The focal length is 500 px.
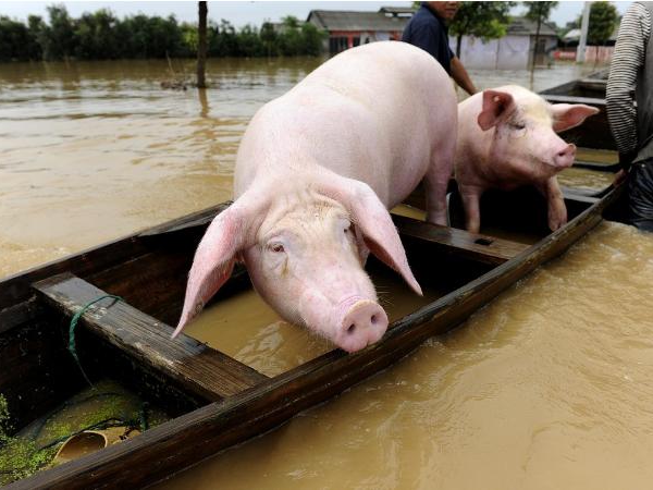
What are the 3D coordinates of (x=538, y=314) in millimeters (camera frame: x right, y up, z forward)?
(1315, -429, 3068)

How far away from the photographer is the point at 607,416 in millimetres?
2243

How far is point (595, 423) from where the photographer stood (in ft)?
7.24

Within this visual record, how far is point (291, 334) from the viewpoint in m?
3.13

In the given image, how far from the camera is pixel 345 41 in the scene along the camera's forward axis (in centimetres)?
4859

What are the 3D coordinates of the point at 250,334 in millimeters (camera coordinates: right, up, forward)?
(-479, -571, 3213)

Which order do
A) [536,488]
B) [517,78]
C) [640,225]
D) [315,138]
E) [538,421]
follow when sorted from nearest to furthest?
[536,488] < [538,421] < [315,138] < [640,225] < [517,78]

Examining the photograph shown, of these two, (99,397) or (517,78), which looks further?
(517,78)

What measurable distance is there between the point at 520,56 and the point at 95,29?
35.8m

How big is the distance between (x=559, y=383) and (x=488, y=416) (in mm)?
488

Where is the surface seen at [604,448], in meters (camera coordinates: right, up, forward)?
(1.17, -0.85, 2.07)

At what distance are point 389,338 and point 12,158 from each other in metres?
8.67

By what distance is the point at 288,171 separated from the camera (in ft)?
7.76

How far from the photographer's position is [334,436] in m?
2.17

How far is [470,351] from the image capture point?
8.98ft

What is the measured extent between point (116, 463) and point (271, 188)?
1231 mm

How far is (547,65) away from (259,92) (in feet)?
87.5

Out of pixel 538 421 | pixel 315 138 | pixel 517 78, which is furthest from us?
pixel 517 78

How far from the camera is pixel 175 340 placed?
7.39 ft

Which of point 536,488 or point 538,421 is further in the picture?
point 538,421

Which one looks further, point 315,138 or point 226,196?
point 226,196

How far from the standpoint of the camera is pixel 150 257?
3265mm

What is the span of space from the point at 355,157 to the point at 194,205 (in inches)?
141
